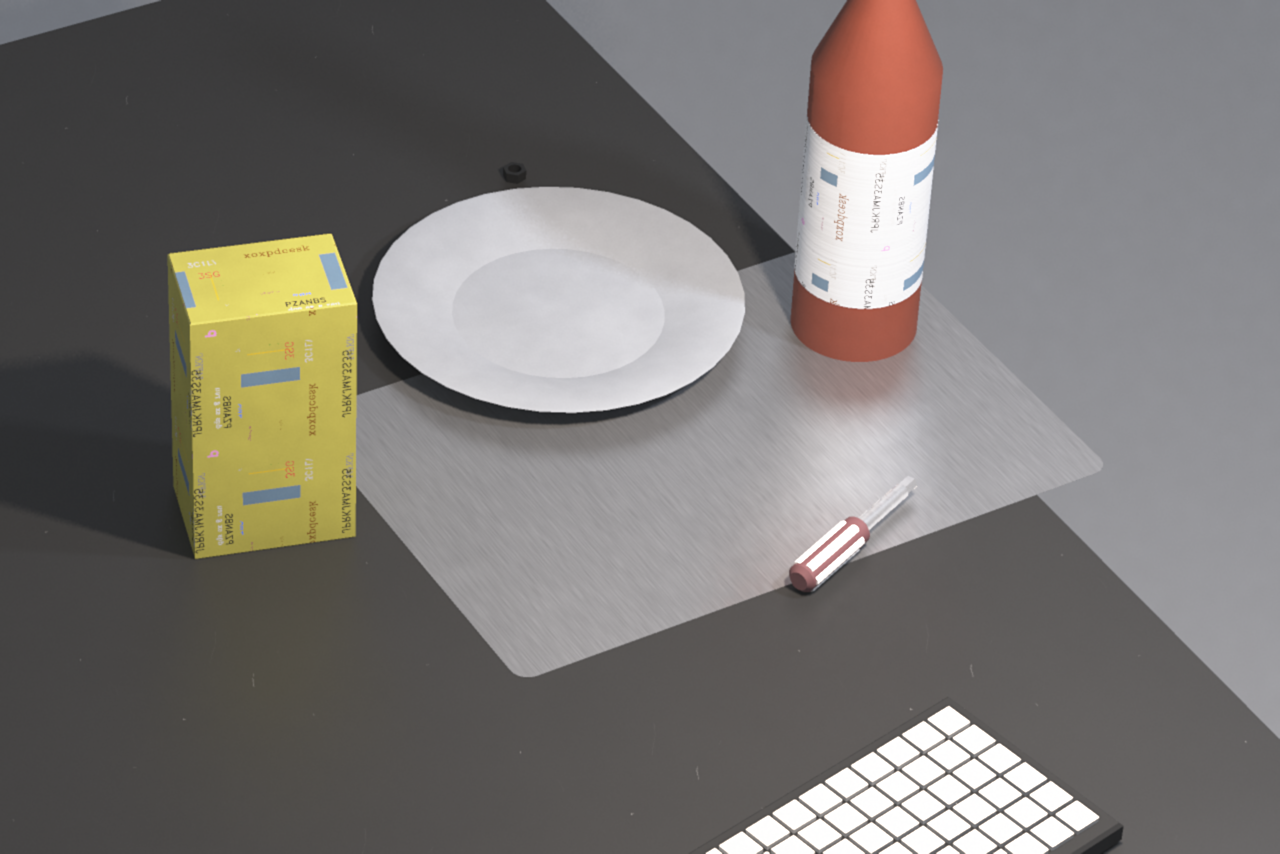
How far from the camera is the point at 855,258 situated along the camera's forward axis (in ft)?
8.808

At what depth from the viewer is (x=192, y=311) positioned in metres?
2.472

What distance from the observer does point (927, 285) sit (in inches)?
151.58

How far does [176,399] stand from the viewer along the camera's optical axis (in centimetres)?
255.5

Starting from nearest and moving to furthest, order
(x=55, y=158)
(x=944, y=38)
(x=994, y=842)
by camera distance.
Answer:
(x=994, y=842)
(x=55, y=158)
(x=944, y=38)

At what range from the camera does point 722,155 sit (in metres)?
3.983

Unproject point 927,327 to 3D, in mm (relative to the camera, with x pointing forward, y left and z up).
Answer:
(2762, -172, 60)

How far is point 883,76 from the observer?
8.569ft

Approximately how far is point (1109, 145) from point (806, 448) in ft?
4.634

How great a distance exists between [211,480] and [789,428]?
1.164ft

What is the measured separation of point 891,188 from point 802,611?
0.265 metres

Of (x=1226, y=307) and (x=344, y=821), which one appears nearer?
(x=344, y=821)

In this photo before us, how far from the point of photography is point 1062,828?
2.404 metres

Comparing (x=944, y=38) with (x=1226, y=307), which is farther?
(x=944, y=38)

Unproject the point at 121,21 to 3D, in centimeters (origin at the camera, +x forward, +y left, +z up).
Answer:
(297.9, 33.5, 26.2)

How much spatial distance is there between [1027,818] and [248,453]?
0.474 meters

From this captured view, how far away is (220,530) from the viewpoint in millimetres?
2559
